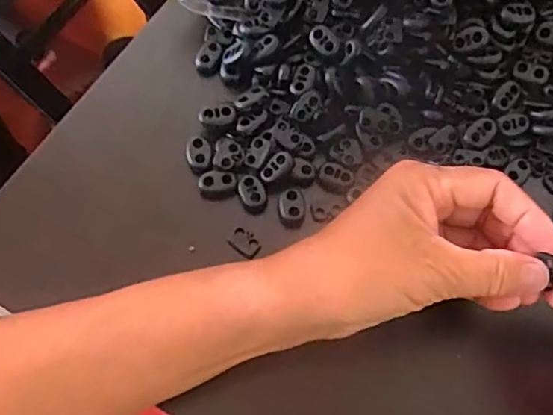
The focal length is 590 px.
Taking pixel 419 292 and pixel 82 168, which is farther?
pixel 82 168

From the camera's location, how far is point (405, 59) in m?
0.348

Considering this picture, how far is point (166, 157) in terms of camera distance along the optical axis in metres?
0.348

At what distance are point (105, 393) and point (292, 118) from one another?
0.179 meters

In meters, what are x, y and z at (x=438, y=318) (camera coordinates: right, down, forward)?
(0.100, 0.068, 0.359)

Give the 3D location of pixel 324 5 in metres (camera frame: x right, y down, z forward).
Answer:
(0.029, -0.121, 0.352)

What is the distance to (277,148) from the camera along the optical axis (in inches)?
13.38

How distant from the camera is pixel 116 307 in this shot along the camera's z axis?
0.254 m

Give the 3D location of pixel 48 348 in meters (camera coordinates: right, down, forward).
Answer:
(-0.093, 0.057, 0.243)

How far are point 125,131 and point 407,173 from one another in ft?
0.563

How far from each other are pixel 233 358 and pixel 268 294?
3.8 centimetres

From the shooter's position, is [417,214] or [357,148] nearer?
[417,214]

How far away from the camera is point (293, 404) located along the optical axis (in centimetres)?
32.7

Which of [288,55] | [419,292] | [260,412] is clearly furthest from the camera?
[288,55]

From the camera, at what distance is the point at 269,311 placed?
0.822ft

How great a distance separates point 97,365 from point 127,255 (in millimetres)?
80

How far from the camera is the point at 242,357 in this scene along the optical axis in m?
0.268

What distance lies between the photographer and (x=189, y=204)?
0.337 m

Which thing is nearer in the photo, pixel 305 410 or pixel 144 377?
pixel 144 377

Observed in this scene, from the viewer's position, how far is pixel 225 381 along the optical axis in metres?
0.318

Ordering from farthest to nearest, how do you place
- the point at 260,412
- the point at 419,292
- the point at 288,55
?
the point at 288,55
the point at 260,412
the point at 419,292

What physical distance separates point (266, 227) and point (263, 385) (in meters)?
0.088

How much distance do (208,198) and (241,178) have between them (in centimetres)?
2.2
